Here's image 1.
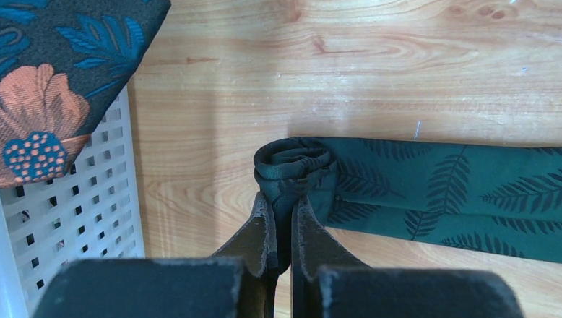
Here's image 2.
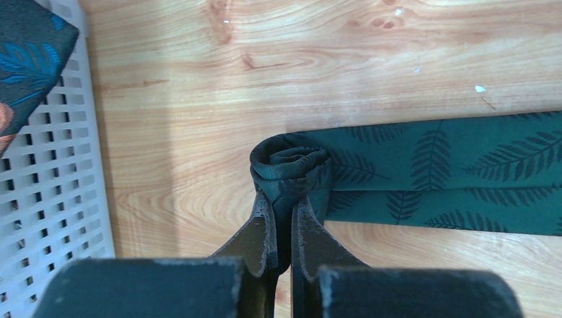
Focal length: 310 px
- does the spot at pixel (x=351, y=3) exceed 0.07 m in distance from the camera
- Yes
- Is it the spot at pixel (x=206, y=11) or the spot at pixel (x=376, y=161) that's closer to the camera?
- The spot at pixel (x=376, y=161)
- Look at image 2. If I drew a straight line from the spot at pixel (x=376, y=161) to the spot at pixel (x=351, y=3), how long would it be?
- 0.08 m
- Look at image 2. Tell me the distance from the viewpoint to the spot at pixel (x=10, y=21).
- 0.11 m
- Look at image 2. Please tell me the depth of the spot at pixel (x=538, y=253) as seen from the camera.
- 0.14 m
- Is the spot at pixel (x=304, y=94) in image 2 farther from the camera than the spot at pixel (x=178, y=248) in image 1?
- No
